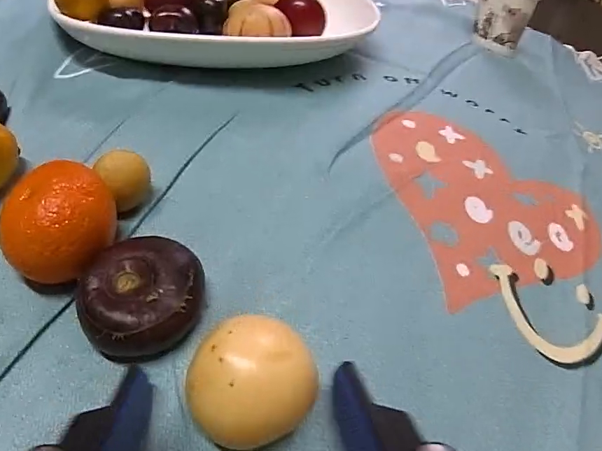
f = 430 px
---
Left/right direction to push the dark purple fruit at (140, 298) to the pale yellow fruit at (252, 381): right.
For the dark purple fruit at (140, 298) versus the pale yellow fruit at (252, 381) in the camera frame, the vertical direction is up.
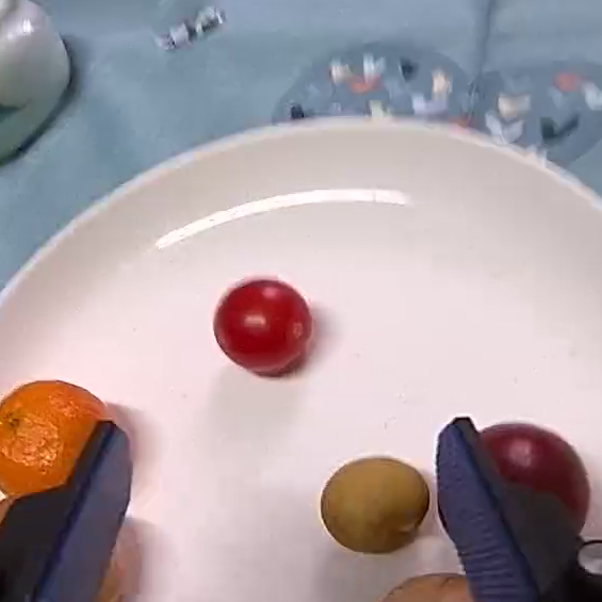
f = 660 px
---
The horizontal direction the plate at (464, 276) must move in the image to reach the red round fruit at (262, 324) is left.
